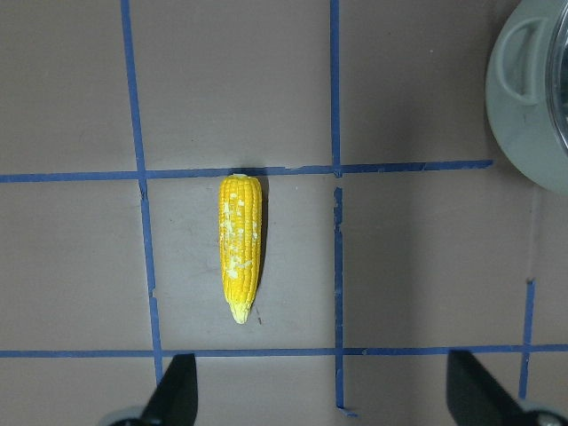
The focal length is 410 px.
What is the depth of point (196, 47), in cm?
47.3
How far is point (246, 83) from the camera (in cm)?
47.9
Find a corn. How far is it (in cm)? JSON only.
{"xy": [240, 190], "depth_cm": 45.6}
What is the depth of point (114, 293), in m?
0.533
